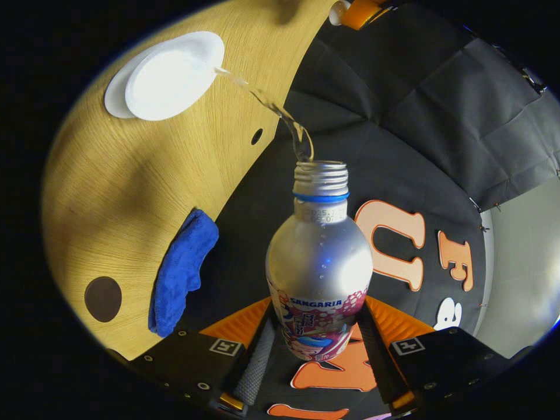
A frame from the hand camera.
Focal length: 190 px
How far does the camera sit from the spot at pixel (469, 214)?
A. 0.903 m
B. 0.596 m
B
So is the spot at pixel (339, 315) further from the camera than 0.2 m, would you say?
A. Yes
B. No
B
Is the spot at pixel (340, 205) less than 0.04 m away from where the picture was taken?
A. Yes
B. No
B
